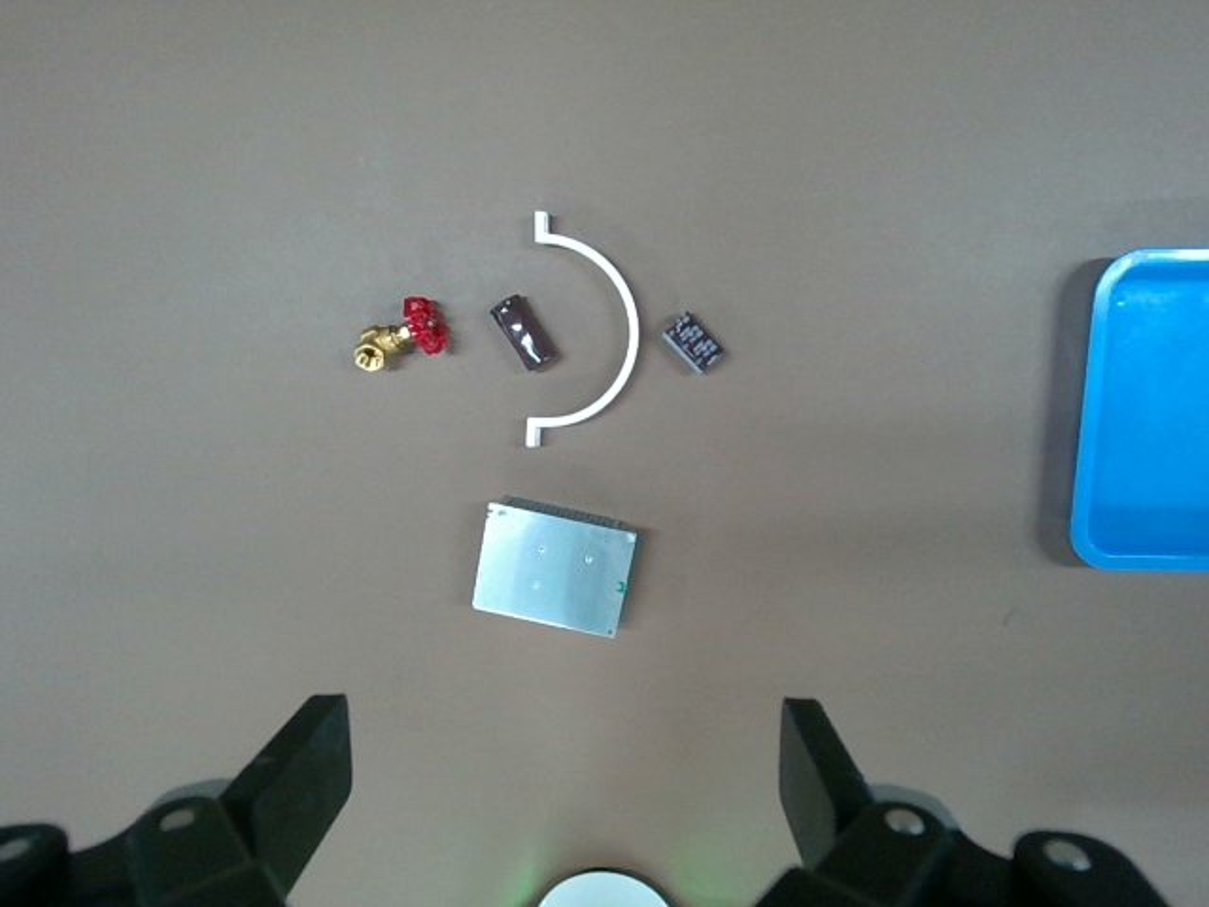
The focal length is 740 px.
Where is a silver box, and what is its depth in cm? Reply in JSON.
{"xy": [552, 562], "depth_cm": 63.6}
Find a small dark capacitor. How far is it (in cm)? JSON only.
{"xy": [514, 316], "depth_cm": 61.6}
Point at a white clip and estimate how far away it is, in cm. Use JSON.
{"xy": [543, 235], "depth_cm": 60.9}
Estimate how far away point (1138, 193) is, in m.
0.594
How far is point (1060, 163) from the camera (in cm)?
59.4
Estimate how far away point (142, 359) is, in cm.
66.6
